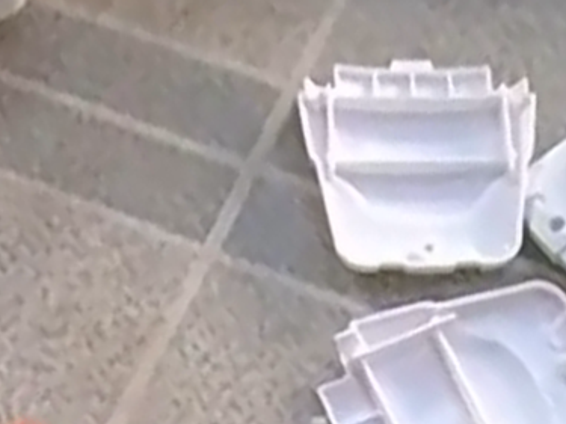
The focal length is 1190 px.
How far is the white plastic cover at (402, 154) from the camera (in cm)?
31.7
